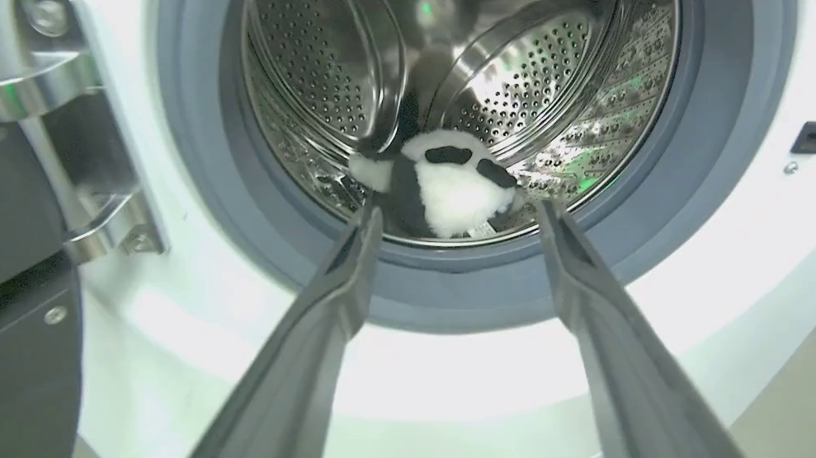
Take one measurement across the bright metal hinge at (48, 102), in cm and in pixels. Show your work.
True size ~ 12.4 cm
Edges: (13, 1), (103, 254)
Size in the image = sqrt((103 - 13)**2 + (254 - 1)**2) = 269 px
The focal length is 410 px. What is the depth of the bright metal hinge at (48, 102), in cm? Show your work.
Depth = focal length * true size / size in the image = 410 * 12.4 / 269 = 18.9 cm
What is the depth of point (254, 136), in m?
0.262
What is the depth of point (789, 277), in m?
0.308
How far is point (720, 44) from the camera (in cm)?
24.7
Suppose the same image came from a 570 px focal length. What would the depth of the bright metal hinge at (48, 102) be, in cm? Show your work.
Depth = focal length * true size / size in the image = 570 * 12.4 / 269 = 26.3 cm
